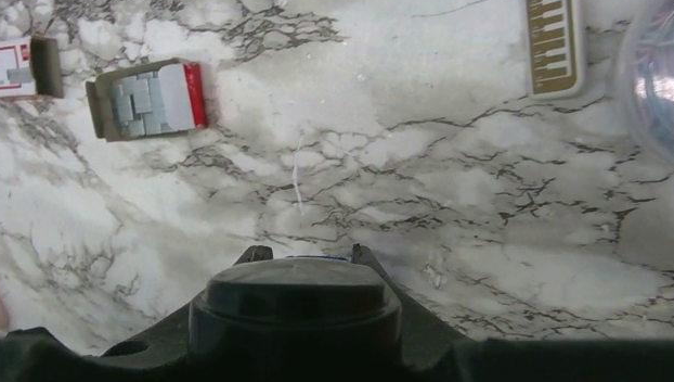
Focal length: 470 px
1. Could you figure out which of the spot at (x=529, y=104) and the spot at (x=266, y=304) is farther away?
the spot at (x=529, y=104)
